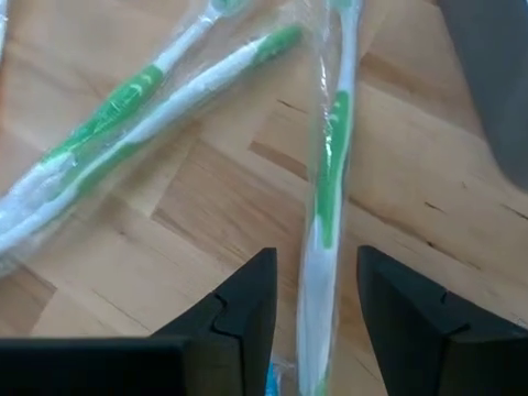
Along the hand's own axes, what displacement gets it to the toothbrush at pixel (315, 320) (cm)? Return JSON. Positive means right and up and forward. Answer: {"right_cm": -0.1, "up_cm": -2.8, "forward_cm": 0.4}
